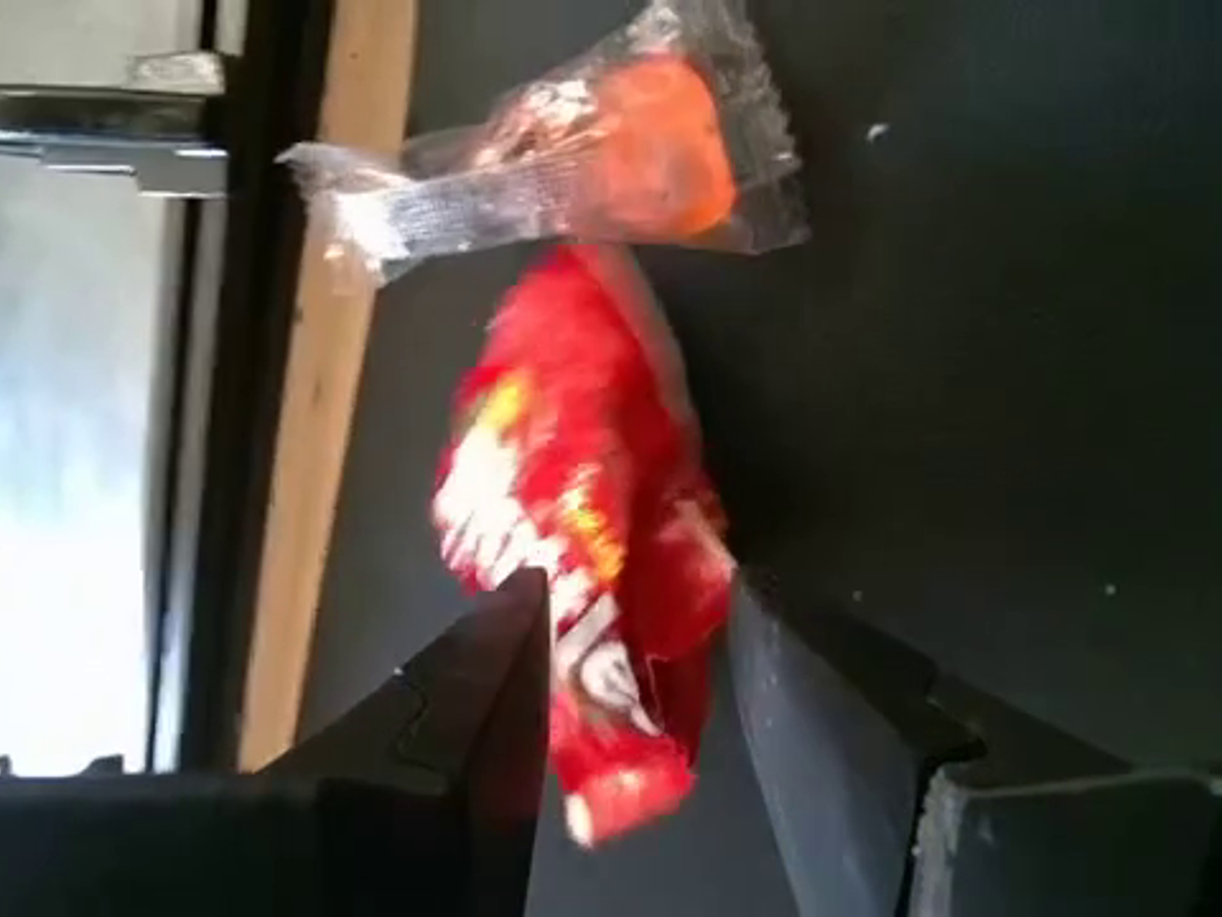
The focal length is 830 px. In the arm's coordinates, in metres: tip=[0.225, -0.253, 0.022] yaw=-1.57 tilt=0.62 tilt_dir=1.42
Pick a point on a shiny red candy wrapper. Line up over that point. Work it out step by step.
Shiny red candy wrapper: pixel (596, 574)
Where the gripper would land: (661, 593)
Error right in the picture ≈ -0.007 m
Error up in the picture ≈ 0.003 m
Picture right, in the arm's axes = (cos(yaw), sin(yaw)) = (cos(-1.57), sin(-1.57)) = (0.001, -1.000)
Picture up, in the arm's axes = (-sin(yaw), cos(yaw)) = (1.000, 0.001)
Move = error right × picture right + error up × picture up = -0.007 × (0.001, -1.000) + 0.003 × (1.000, 0.001) = (0.003, 0.007) m
New position = tip + move = (0.225, -0.253) + (0.003, 0.007) = (0.228, -0.246) m
Distance to move = √(0.003² + 0.007²) = 0.008 m
Lined up before the move (within 0.02 m)? 0.008 < 0.02, so yes
